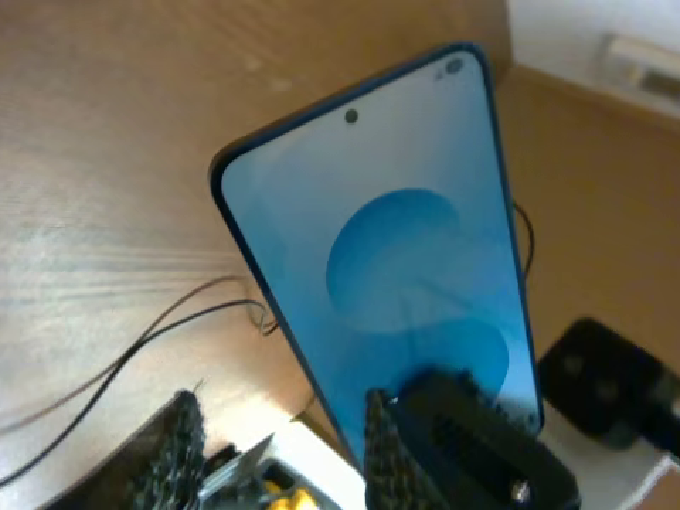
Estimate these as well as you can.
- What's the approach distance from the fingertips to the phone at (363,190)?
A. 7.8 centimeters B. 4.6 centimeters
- B
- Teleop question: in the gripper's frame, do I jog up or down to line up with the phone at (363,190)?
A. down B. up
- B
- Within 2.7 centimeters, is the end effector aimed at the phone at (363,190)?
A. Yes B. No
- B
